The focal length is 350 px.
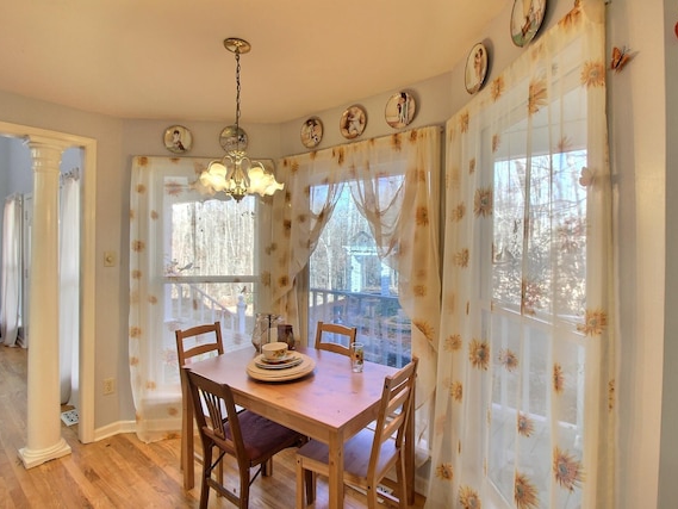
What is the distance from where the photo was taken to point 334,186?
2.41 meters

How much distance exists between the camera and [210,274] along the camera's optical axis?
9.09 feet

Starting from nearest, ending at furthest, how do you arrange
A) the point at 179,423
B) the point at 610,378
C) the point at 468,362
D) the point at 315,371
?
the point at 610,378, the point at 468,362, the point at 315,371, the point at 179,423

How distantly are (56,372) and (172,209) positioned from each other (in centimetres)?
135

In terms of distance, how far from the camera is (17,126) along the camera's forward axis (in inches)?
86.7

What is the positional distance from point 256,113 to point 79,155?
56.7 inches

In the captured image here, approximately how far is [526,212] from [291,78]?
1525mm

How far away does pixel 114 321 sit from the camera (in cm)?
264

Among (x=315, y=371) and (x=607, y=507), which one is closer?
(x=607, y=507)

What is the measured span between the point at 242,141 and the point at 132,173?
833 millimetres

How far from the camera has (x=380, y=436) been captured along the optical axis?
143 centimetres

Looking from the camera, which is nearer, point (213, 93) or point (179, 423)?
point (213, 93)

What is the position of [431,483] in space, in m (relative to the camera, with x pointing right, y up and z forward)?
(0.49, -1.19, 1.78)

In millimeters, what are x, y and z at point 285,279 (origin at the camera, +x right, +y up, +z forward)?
(-414, -196, 2696)

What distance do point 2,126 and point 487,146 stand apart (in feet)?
9.16

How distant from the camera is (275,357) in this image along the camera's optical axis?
187cm

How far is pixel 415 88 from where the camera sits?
203 cm

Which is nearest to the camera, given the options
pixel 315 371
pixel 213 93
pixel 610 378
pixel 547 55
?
pixel 610 378

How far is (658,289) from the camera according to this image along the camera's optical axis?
0.76m

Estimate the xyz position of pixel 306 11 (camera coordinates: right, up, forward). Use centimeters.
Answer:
(-13, 98, 140)

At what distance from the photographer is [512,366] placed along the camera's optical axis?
128cm

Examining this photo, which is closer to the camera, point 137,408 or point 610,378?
point 610,378

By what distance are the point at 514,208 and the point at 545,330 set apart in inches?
18.3
